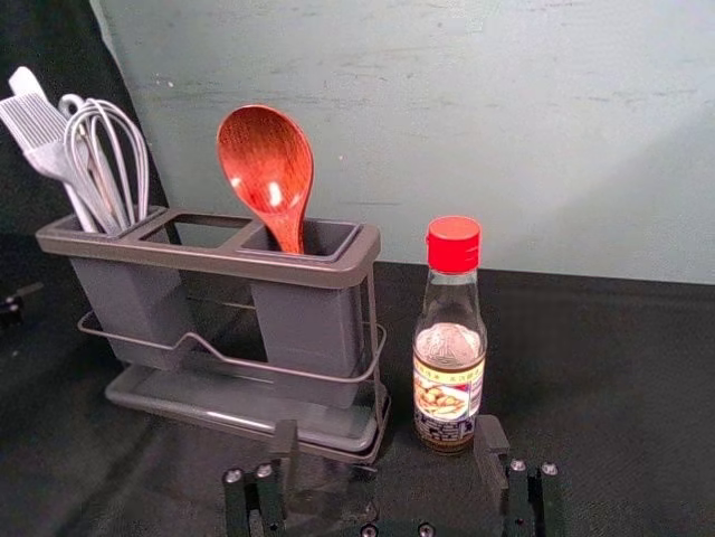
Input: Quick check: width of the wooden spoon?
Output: Approximately 2.9 in.
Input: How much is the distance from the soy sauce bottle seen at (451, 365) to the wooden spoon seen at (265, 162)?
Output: Close to 6.9 in.
